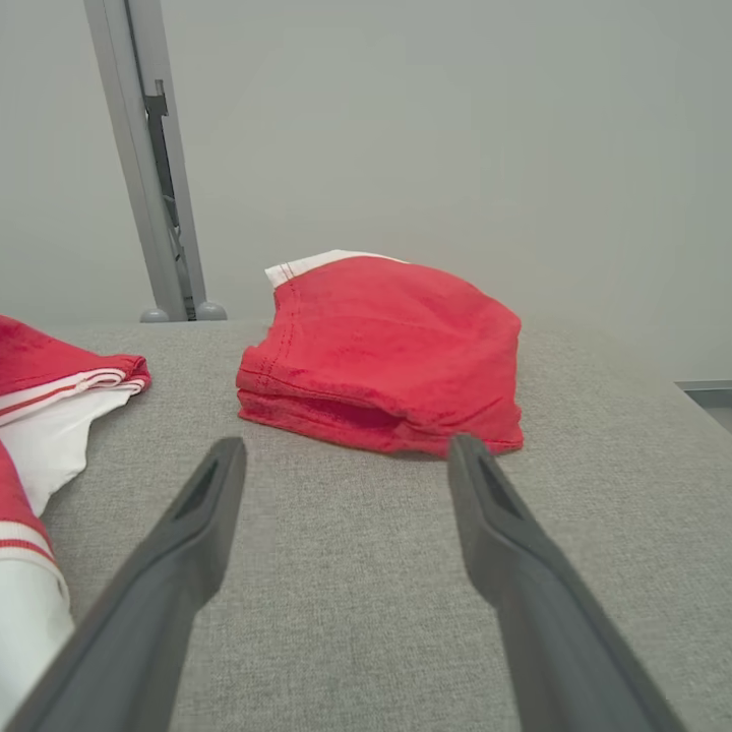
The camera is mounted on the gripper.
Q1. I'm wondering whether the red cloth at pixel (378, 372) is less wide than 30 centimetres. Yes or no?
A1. Yes.

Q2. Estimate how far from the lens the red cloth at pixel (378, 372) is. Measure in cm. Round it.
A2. Around 27 centimetres.

